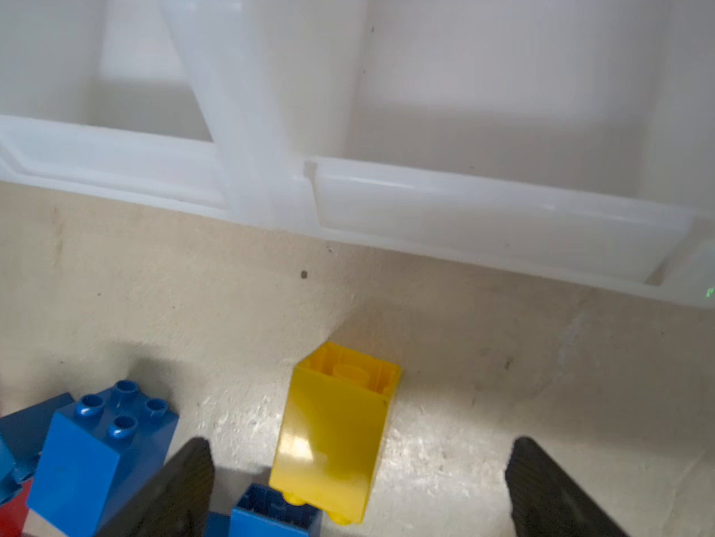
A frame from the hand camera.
Say the depth of the yellow brick @ (334, 429). Answer: 4.8 inches.
Please tell me the depth of point (221, 440) as seen from the camera. Answer: 6.7 inches.
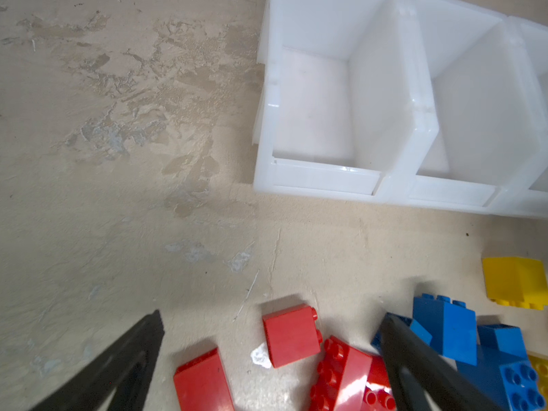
Say the depth of the red brick @ (290, 334). Answer: 7.0 inches.
Please tell me the depth of point (420, 386) as seen from the camera. Answer: 3.0 inches.
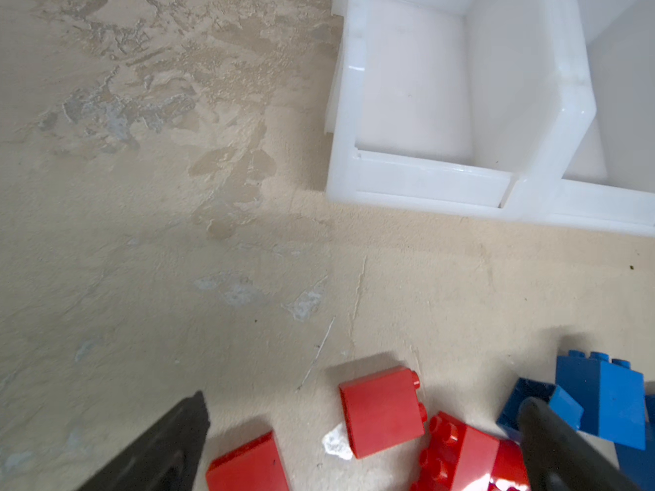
Say the depth of point (190, 424). Answer: 3.7 inches.
Please tell me the depth of the red brick @ (381, 408) as seen from the camera. Answer: 6.8 inches.
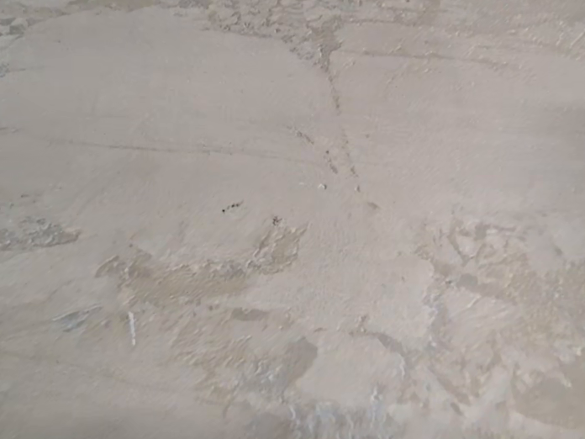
Say the depth of point (88, 40). Answer: 11.1 inches.
Please tell me the depth of point (355, 126) as seen from the camera. Answer: 9.6 inches.
